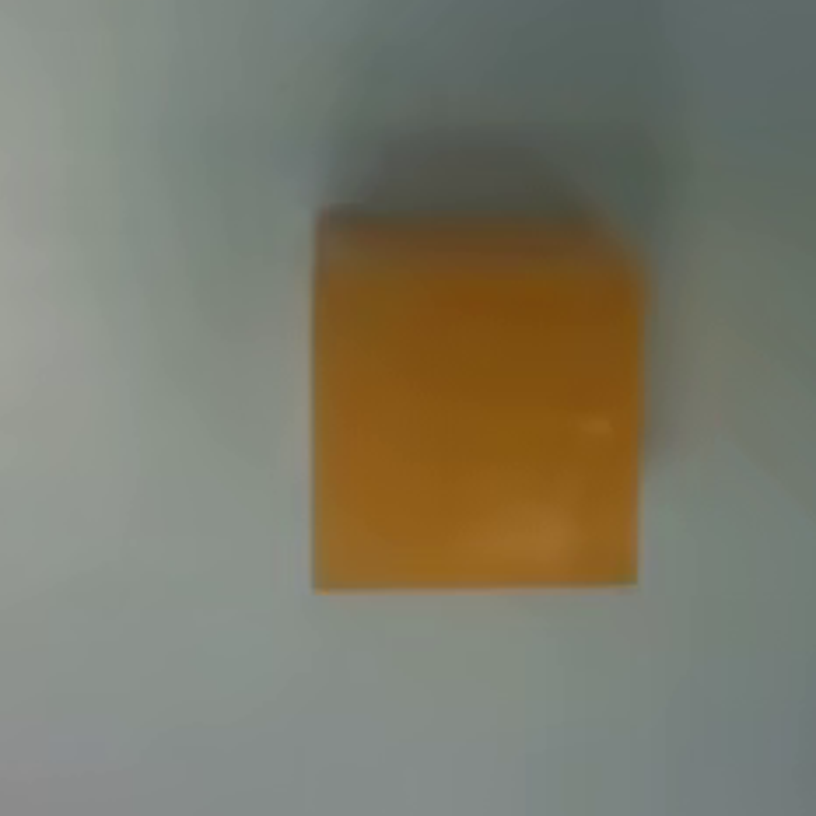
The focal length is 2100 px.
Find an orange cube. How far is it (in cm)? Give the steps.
Position in the image: (471, 404)
Edge pixels: (313, 402), (646, 402)
Size in the image = 646 - 313 = 333 px
Physical size ≈ 3.9 cm
Distance from the camera = focal length · physical size / size in the image = 2100 · 3.9 / 333 = 24.6 cm
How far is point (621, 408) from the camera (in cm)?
25.0
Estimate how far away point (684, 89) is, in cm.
28.7
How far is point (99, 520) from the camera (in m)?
0.290
